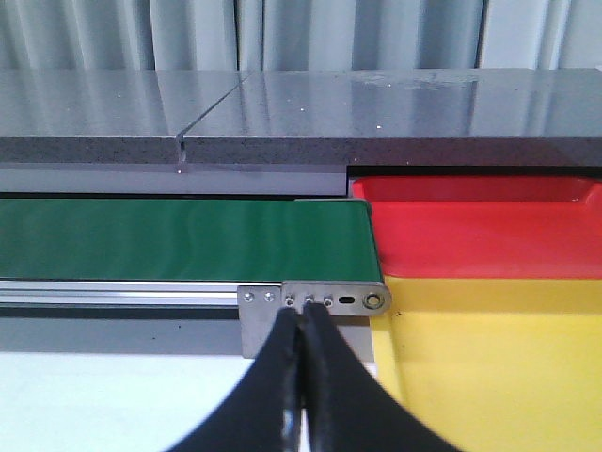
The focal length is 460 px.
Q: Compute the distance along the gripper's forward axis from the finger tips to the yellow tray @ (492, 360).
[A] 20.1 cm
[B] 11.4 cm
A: A
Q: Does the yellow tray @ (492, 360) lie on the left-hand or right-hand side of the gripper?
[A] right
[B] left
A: A
